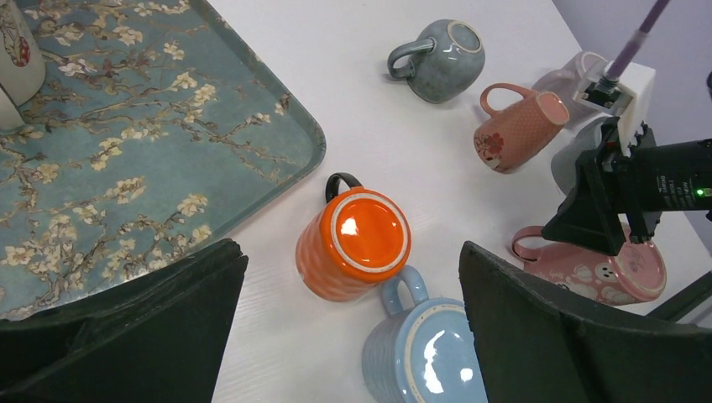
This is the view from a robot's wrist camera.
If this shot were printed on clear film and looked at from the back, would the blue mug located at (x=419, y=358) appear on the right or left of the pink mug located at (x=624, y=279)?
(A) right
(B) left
(A)
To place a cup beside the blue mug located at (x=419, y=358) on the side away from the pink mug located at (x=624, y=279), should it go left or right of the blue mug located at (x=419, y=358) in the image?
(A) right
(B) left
(B)
